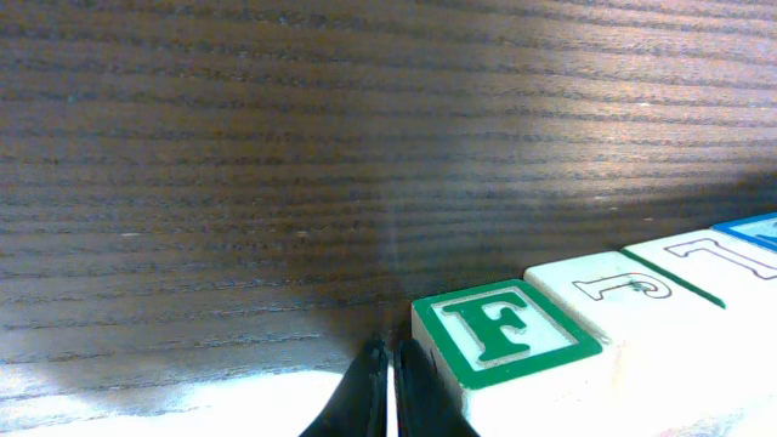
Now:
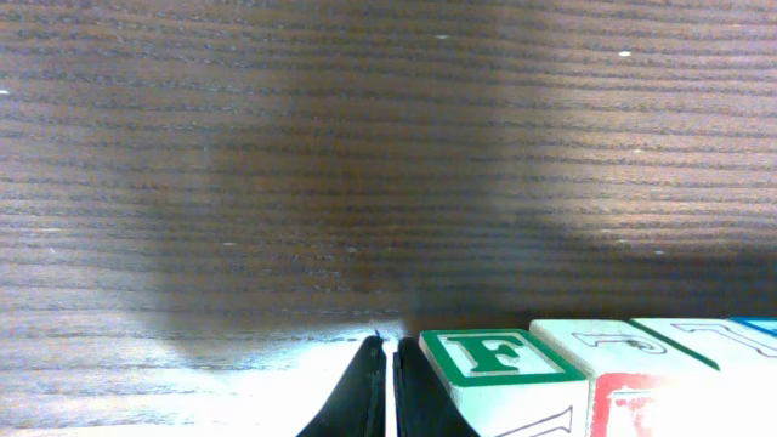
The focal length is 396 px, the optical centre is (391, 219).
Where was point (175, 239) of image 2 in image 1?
[44, 232]
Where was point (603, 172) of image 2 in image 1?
[605, 131]
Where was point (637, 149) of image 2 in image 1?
[644, 103]
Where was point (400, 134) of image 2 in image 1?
[363, 79]
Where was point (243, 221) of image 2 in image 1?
[147, 203]
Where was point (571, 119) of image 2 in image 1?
[576, 63]
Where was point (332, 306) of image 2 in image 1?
[280, 302]
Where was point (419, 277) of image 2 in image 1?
[388, 261]
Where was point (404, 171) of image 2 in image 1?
[370, 131]
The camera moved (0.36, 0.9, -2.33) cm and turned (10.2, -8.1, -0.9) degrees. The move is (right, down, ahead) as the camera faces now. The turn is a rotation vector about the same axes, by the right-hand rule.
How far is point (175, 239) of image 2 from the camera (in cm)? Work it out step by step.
Match in image 1: (44, 232)
Lens distortion: small
With the camera's turn undone = (44, 232) rotated by (-10.2, 8.1, 0.9) degrees = (127, 294)
Parallax in y = 294 - 239 = 55 px
Pixels from centre = 294 - 219 = 75 px
Depth = (focal length * move down - pixels from centre * move ahead) / parallax = (396 * 0.9 - 75 * (-2.33)) / 55 = (356.4 - (-174.75)) / 55 = 531.15 / 55 = 9.7 cm
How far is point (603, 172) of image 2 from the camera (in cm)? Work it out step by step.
Match in image 1: (605, 131)
Lens distortion: small
With the camera's turn undone = (605, 131) rotated by (-10.2, 8.1, 0.9) degrees = (678, 202)
Parallax in x = 678 - 603 = 75 px
Pixels from centre = 678 - 391 = 287 px
Depth = (focal length * move right - pixels from centre * move ahead) / parallax = (396 * 0.36 - 287 * (-2.33)) / 75 = (142.56 - (-668.71)) / 75 = 811.27 / 75 = 10.8 cm
